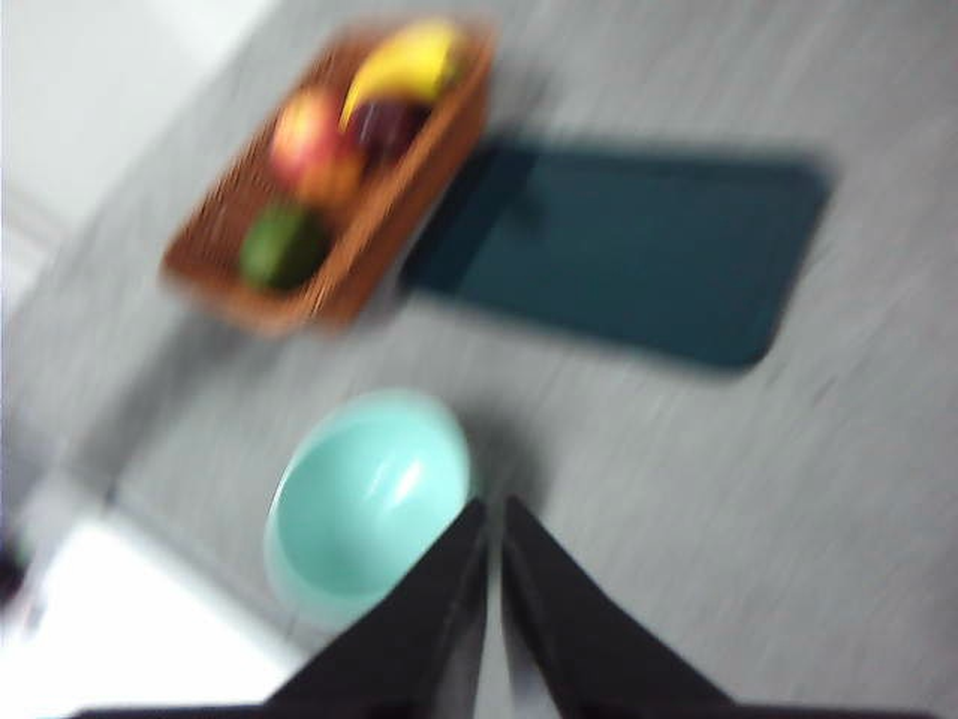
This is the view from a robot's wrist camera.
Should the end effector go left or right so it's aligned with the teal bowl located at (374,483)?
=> left
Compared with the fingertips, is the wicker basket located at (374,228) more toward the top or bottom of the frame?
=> top
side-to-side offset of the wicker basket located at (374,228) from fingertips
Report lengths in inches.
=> left 3.1 inches
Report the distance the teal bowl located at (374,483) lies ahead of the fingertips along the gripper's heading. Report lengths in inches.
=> 10.1 inches
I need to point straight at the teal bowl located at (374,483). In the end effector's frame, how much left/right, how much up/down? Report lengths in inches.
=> left 2.8 inches / down 5.9 inches
